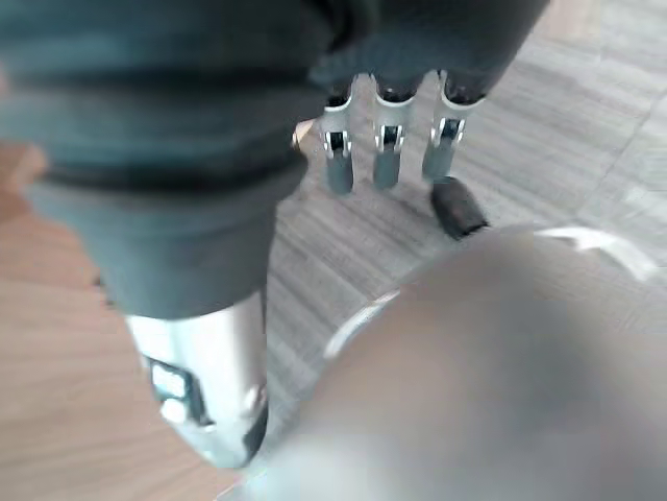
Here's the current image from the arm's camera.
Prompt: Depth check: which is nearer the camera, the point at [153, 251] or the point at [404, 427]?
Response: The point at [153, 251]

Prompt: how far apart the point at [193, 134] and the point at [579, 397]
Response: 5.5 inches

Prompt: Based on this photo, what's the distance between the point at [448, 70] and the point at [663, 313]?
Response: 5.3 inches

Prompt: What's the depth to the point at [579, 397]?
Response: 4.4 inches

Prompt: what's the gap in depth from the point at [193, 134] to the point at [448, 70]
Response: 1.3 inches

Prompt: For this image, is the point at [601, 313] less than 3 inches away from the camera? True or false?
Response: False

